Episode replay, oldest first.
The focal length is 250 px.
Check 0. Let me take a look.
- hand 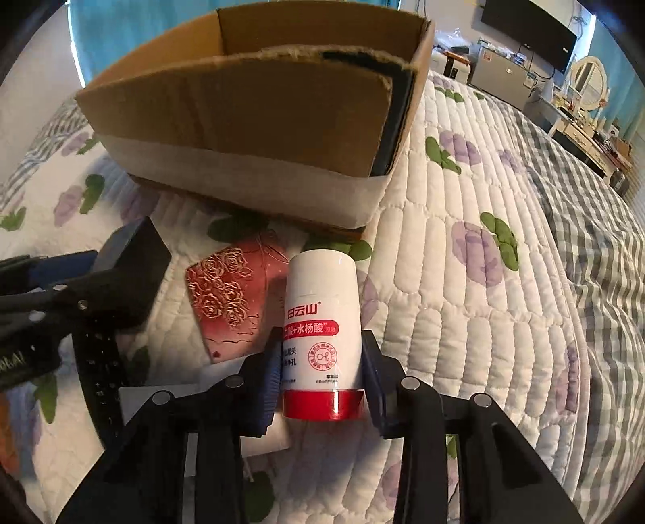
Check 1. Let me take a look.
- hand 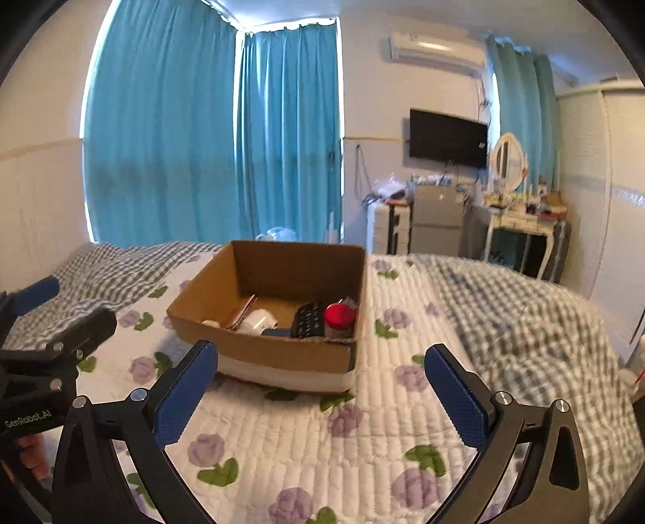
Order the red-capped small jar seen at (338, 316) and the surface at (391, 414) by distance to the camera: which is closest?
surface at (391, 414)
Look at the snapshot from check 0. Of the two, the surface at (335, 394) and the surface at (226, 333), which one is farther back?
surface at (226, 333)
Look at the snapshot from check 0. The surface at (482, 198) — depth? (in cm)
15.7
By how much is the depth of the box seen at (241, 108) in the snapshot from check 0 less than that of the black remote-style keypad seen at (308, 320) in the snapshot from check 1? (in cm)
27.0
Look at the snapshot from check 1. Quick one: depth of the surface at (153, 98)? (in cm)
85.7
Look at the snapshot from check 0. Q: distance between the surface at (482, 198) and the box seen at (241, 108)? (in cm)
17.5
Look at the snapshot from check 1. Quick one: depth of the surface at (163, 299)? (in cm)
38.1
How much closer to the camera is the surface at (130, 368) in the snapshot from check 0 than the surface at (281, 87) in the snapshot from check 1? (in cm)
161.5
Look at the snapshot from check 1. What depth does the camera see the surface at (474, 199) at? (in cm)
169.3
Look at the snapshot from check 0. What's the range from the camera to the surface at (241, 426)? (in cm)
6.1
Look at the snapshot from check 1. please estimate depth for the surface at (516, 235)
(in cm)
169.9
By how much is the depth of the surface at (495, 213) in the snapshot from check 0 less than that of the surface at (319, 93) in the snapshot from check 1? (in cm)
158.0
